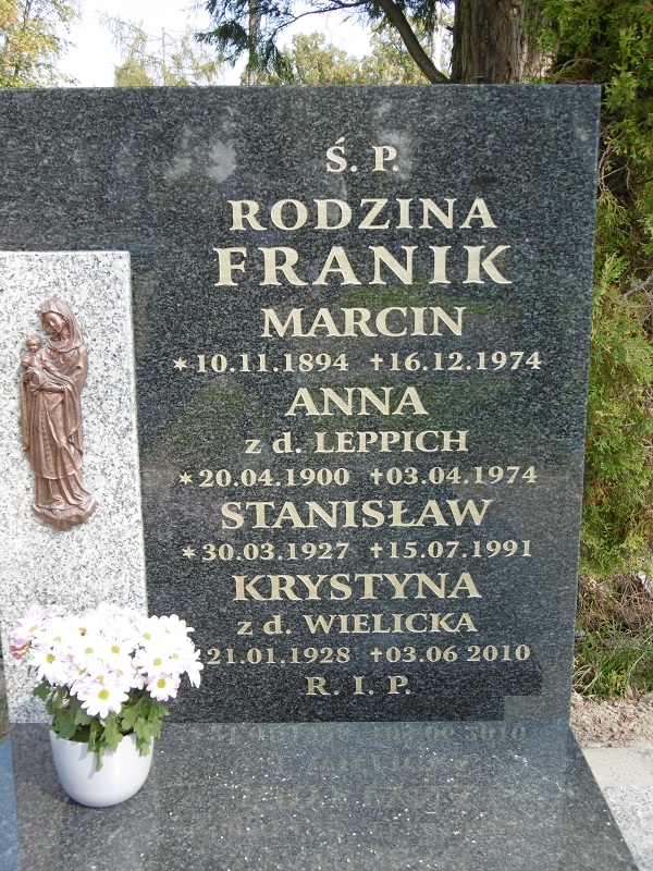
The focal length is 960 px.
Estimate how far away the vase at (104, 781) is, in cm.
131.9
